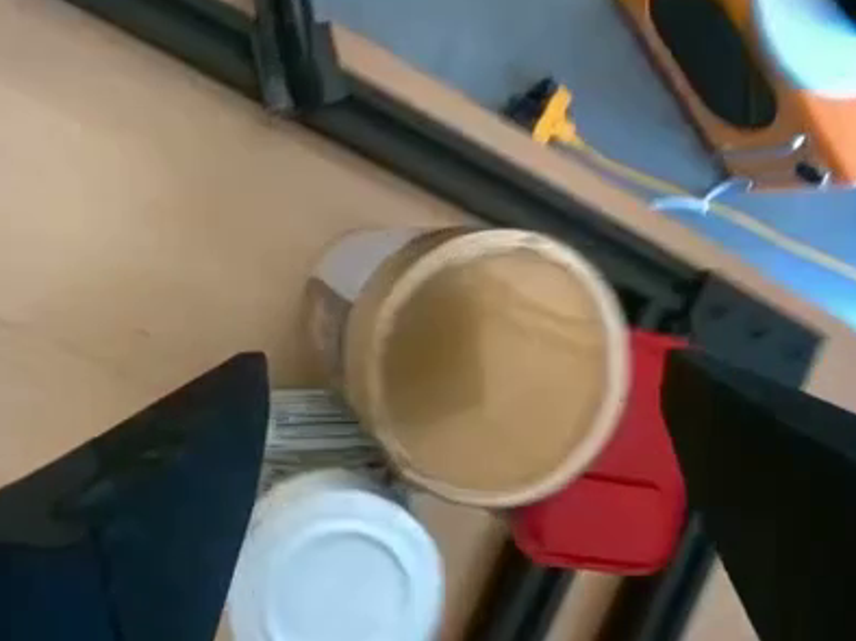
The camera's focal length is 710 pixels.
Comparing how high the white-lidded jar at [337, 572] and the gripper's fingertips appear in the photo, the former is lower.
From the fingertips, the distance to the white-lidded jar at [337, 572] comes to 2.4 inches.
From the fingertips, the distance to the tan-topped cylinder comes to 1.5 inches.
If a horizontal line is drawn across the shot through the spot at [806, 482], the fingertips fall above it.
